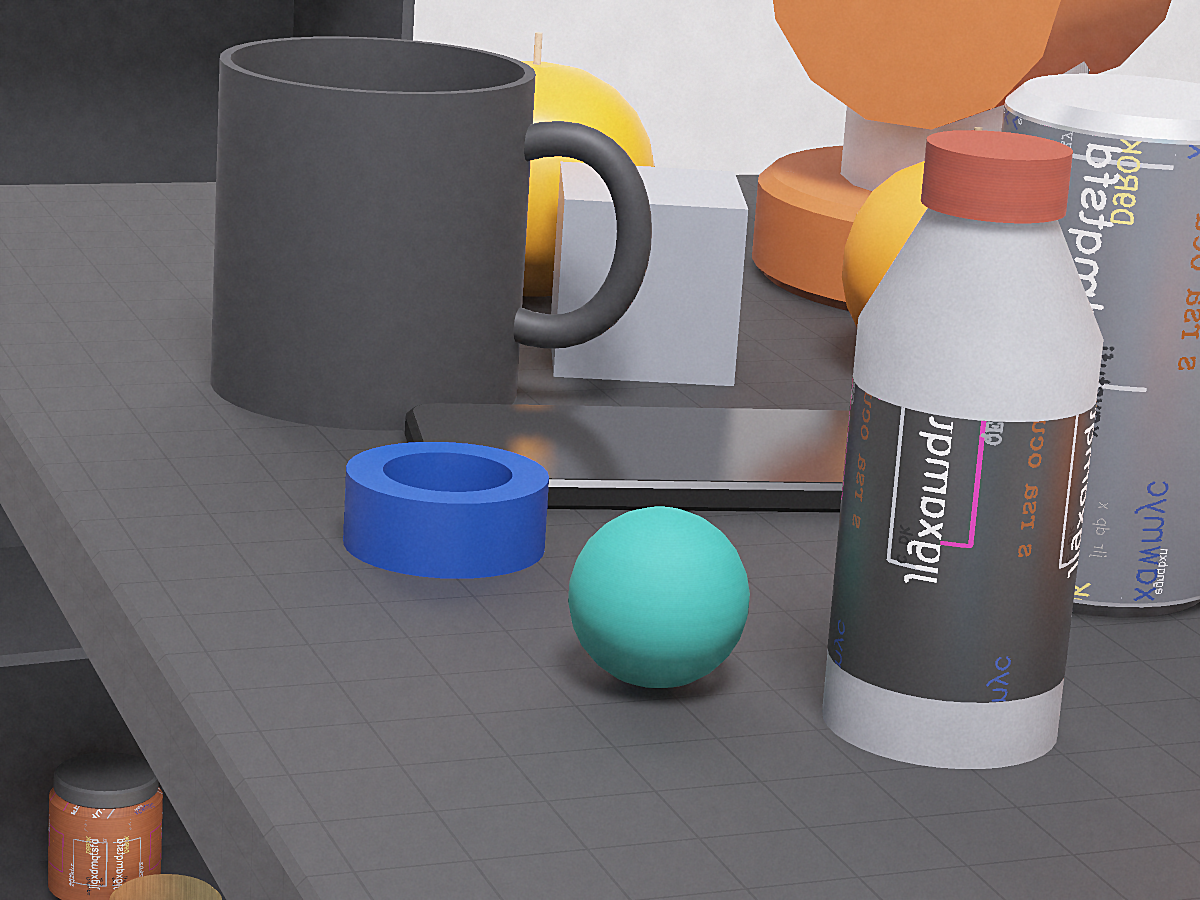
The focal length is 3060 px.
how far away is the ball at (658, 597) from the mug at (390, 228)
21.3 cm.

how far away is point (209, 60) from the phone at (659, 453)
154.8 cm.

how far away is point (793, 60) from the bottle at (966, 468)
298.0 cm.

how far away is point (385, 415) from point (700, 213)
11.9 cm.

